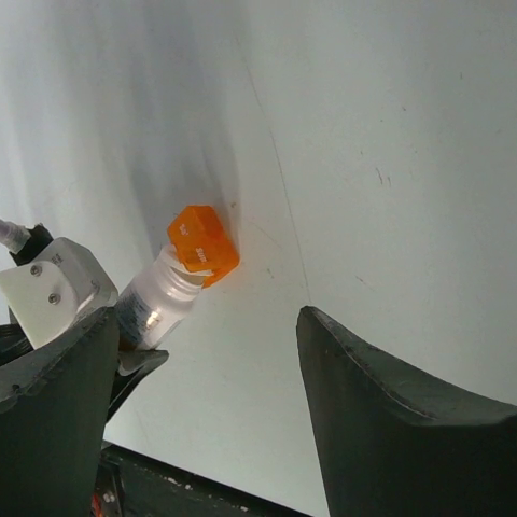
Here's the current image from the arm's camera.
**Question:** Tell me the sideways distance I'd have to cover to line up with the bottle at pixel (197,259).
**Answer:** left 0.9 centimetres

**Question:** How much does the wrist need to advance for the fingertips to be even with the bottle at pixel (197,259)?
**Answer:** 13.7 centimetres

